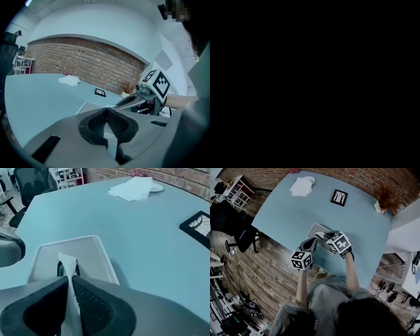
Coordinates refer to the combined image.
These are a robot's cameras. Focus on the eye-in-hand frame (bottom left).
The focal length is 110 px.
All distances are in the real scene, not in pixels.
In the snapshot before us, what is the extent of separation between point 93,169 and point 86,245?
75.08 inches

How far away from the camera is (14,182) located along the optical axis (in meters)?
2.718

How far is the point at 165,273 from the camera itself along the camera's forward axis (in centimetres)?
21.0

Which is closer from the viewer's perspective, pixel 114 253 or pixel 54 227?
pixel 114 253

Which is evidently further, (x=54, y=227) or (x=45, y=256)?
(x=54, y=227)

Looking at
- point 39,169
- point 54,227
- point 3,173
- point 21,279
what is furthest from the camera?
point 3,173

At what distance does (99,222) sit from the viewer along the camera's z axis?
32.5 cm

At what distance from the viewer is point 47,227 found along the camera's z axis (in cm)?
31.5

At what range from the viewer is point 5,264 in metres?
0.083

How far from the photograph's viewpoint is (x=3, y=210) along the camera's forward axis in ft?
6.908

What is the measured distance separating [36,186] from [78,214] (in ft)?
3.962

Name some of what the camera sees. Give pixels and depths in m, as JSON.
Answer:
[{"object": "tissue box", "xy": [98, 256], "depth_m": 0.174}]

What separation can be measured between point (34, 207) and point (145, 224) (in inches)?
19.74

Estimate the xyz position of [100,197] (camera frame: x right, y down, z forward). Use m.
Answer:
(-0.013, -0.248, 0.466)

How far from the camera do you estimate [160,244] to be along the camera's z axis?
0.855ft

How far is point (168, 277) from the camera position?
20.6 centimetres

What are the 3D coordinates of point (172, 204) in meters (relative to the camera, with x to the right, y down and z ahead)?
(0.264, -0.160, 0.388)

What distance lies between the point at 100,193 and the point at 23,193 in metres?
1.281
